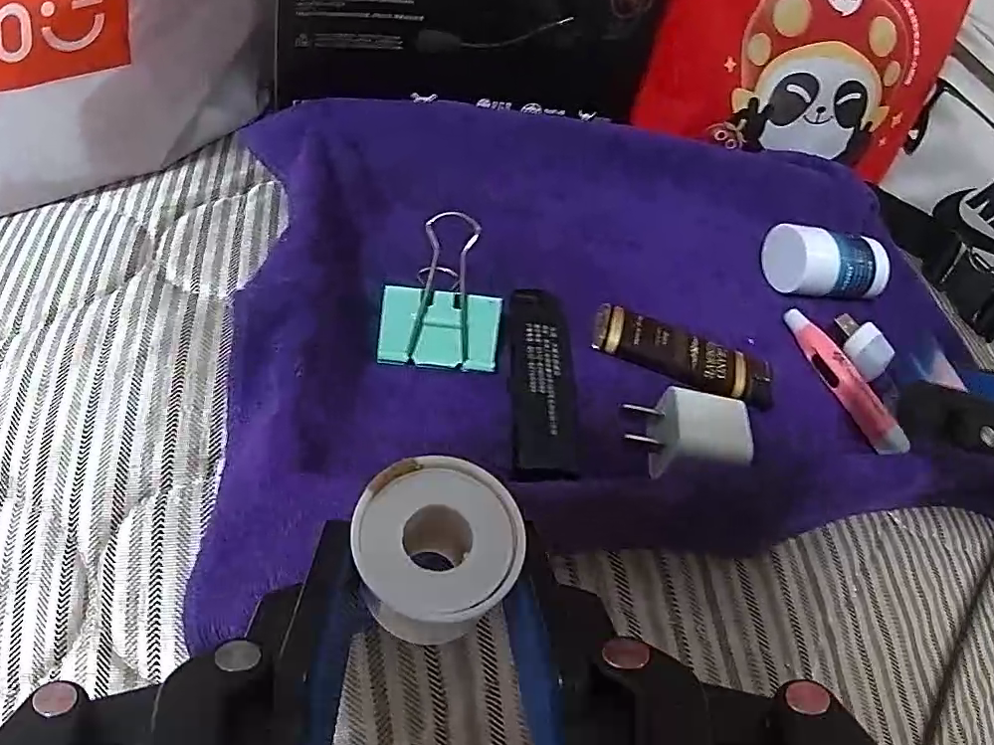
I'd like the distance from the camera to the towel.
About 290 millimeters.
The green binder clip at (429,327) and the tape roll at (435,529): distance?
About 113 millimeters.
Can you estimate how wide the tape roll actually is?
About 31 millimeters.
